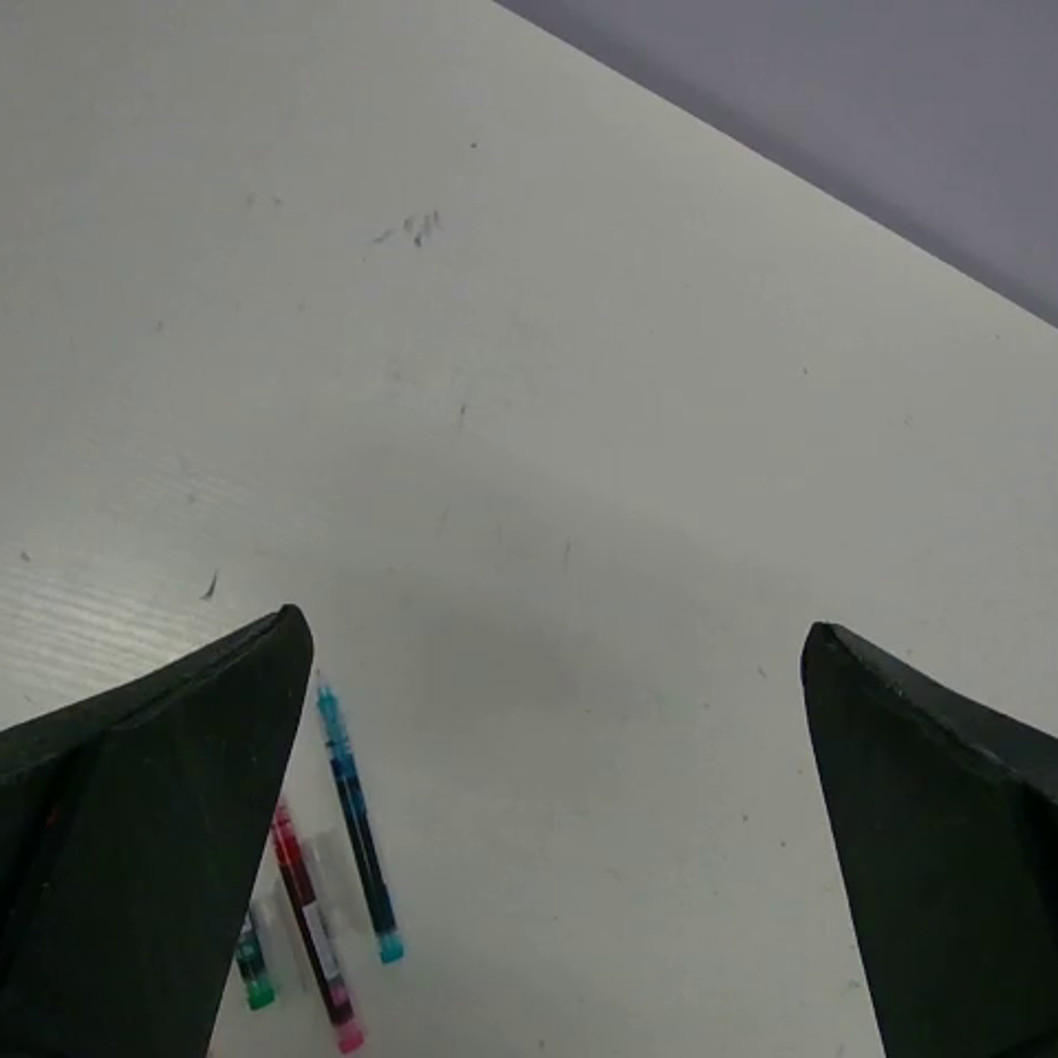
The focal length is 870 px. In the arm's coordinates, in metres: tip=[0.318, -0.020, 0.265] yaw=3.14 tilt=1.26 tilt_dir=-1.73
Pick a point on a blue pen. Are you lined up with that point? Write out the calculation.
Blue pen: at (336, 732)
Where the gripper would land, going straight down: (327, 753)
Gap right in the picture ≈ 0.003 m
Gap up in the picture ≈ 0.009 m
Picture right, in the arm's axes = (cos(yaw), sin(yaw)) = (cos(3.14), sin(3.14)) = (-1.000, 0.002)
Picture up, in the arm's axes = (-sin(yaw), cos(yaw)) = (-0.002, -1.000)
Move = gap right * picture right + gap up * picture up = 0.003 * (-1.000, 0.002) + 0.009 * (-0.002, -1.000) = (-0.003, -0.009) m
Target = tip + move = (0.318, -0.020) + (-0.003, -0.009) = (0.315, -0.029) m
Length of the move = sqrt((-0.003)^2 + (-0.009)^2) = 0.009 m
Lined up (within 0.02 m)? 0.009 < 0.02, so yes
